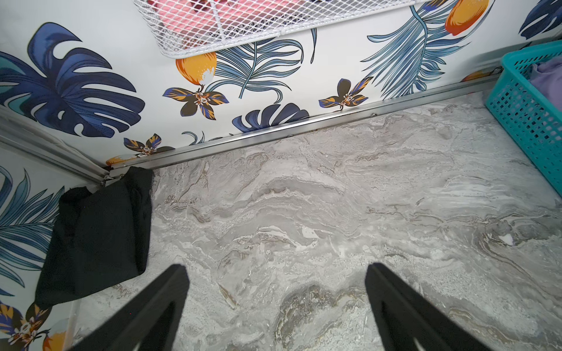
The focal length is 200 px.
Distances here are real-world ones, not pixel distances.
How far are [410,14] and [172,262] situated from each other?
24.96 inches

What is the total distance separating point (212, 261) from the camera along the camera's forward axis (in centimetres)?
39.1

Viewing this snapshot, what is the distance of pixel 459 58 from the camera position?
1.541 feet

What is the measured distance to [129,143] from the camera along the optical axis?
0.488 meters

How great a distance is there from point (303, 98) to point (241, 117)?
15.8 cm

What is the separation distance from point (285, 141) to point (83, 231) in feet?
1.568

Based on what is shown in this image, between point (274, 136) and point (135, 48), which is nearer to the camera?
point (135, 48)

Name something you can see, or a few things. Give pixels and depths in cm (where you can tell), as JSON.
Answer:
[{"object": "desk", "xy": [304, 213], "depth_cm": 41.5}, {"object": "side wall", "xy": [27, 213]}, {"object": "folded black shirt", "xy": [97, 237], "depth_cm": 40.2}]

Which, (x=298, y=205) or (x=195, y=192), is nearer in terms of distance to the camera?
(x=298, y=205)

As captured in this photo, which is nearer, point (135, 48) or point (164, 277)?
point (164, 277)

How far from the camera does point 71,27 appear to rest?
0.897 ft

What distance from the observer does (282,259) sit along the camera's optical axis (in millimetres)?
381

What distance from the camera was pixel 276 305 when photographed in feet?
1.148

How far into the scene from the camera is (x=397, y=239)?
0.376 m

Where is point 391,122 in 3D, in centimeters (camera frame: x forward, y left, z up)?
(49.0, -28.6, 9.9)

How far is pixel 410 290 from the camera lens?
7.0 cm

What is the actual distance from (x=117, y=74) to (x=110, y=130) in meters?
0.159

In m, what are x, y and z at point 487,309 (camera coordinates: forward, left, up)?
(0.319, -0.342, -0.220)
